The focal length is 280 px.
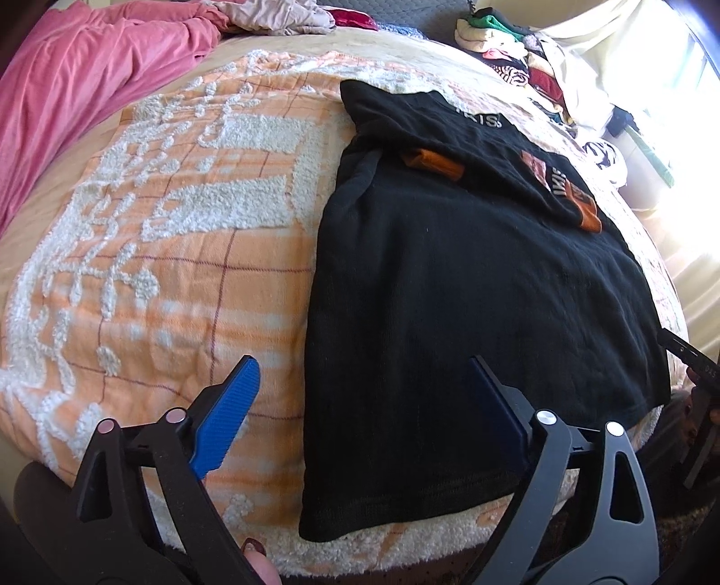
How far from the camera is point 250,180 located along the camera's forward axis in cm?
19.3

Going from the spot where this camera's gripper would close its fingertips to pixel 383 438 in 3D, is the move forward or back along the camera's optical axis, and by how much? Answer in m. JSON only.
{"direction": "back", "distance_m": 0.019}

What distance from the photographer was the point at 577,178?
316mm

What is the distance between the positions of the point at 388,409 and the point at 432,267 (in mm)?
80

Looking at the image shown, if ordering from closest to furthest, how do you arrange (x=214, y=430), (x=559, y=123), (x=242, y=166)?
(x=214, y=430)
(x=242, y=166)
(x=559, y=123)

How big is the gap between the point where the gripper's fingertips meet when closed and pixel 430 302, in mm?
47

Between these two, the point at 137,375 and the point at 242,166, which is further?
the point at 242,166

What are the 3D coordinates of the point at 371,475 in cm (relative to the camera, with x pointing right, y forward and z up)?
(0.5, 10.4, -8.6)

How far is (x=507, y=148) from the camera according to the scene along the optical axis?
271 mm

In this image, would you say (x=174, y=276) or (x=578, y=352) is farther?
(x=578, y=352)

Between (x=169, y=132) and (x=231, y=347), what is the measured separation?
0.867ft

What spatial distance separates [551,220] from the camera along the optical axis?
237 millimetres

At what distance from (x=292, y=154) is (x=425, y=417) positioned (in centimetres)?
22.1

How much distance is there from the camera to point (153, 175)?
182 mm

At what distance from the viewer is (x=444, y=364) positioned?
0.131 meters

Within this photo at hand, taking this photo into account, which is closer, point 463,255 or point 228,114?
point 463,255

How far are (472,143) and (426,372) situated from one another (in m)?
0.256

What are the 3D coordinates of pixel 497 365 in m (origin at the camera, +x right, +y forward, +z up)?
(0.077, 0.136, -0.044)

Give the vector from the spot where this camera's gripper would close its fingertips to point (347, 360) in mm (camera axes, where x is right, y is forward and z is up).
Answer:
(-5, -9, 2)

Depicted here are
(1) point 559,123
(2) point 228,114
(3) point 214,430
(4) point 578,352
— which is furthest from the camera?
(1) point 559,123

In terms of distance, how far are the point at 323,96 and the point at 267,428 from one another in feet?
1.196

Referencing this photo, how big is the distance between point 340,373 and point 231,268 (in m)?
0.082

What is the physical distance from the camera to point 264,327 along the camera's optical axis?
0.131m

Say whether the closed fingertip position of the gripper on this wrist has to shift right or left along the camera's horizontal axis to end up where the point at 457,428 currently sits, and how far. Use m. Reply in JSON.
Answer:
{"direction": "right", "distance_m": 0.050}

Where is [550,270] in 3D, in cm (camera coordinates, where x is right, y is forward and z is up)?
(14.4, 17.3, 1.2)

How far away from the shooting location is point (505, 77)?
1.096m

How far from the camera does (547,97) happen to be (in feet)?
3.731
